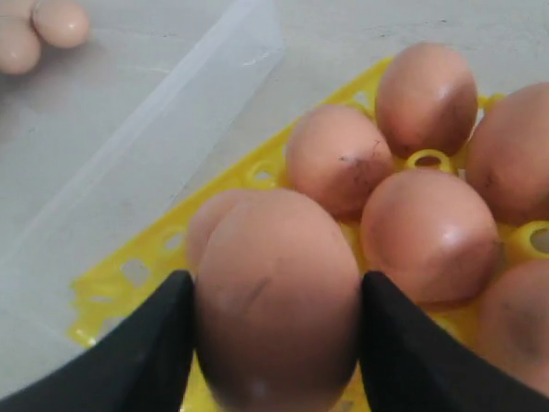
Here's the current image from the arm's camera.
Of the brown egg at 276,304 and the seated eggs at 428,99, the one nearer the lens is the brown egg.
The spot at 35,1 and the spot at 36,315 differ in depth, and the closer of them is the spot at 36,315.
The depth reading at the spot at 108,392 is 6.9 centimetres.
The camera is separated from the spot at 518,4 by 28.9 centimetres.
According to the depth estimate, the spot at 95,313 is 18.9 centimetres from the camera.
